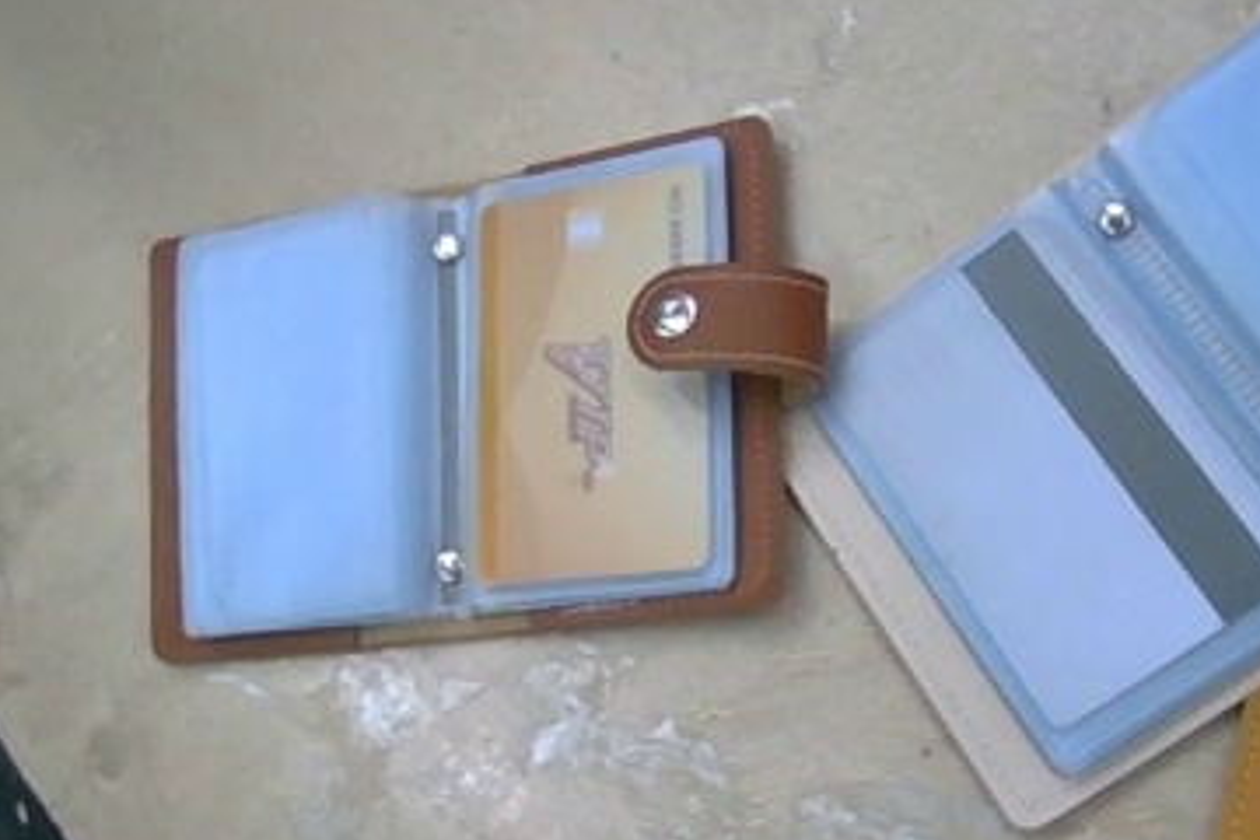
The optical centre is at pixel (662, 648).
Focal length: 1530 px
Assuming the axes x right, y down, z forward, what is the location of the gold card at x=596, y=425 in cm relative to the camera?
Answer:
(-1.4, -4.6, 31.8)
